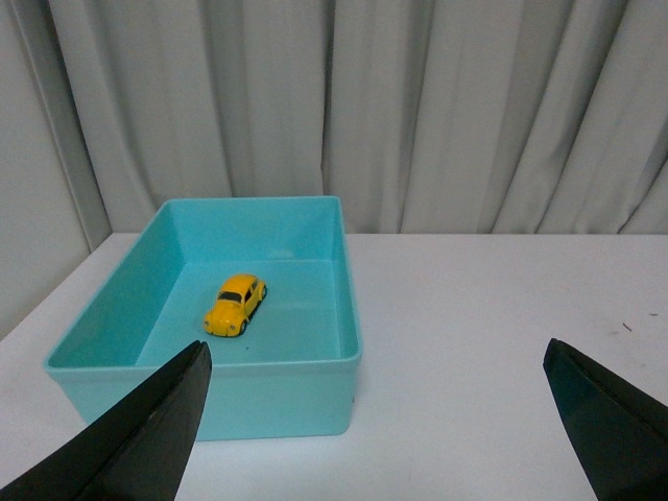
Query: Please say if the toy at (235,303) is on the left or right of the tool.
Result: Left.
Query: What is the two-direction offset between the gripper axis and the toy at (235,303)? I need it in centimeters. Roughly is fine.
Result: 12 centimeters left, then 20 centimeters down.
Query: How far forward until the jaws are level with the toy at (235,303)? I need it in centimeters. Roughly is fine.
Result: 29 centimeters.
